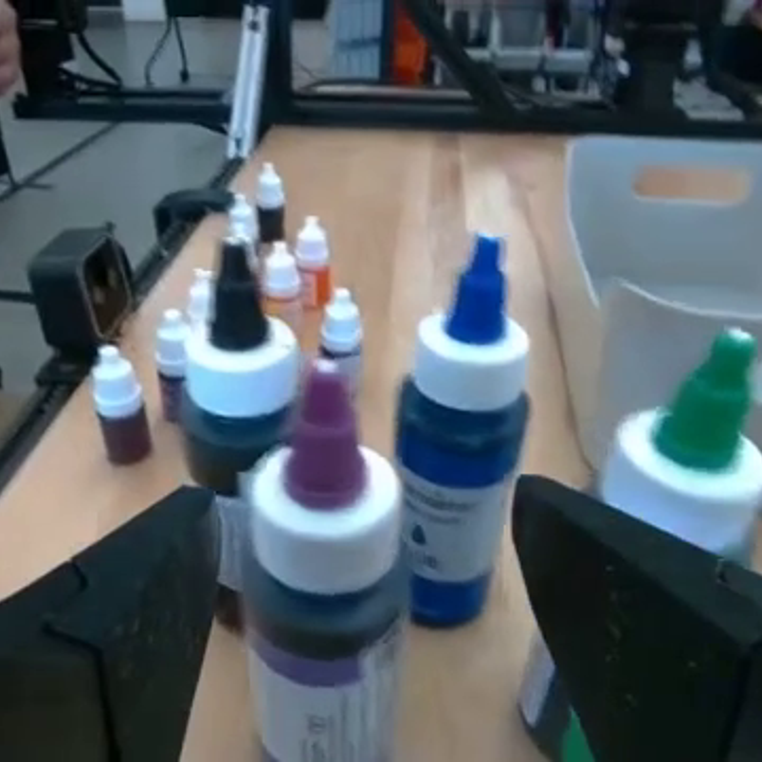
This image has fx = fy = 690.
Wiping the photo from its right edge toward its left edge, which gets reached sooner, the green-topped bottle located at x=693, y=470 or the black-topped bottle located at x=238, y=382? the green-topped bottle
A person stands in front of the camera, facing it. Which of their hands, right or left, is nearer to the green-topped bottle located at x=693, y=470? left
In a horizontally flipped copy of this image, which side of the blue-topped bottle located at x=462, y=432 would the purple-topped bottle located at x=318, y=561 be on, left or right? right
If the image were flipped so that left becomes right, which side of the purple-topped bottle located at x=318, y=561 would the blue-topped bottle located at x=462, y=432 be on, right or left? left
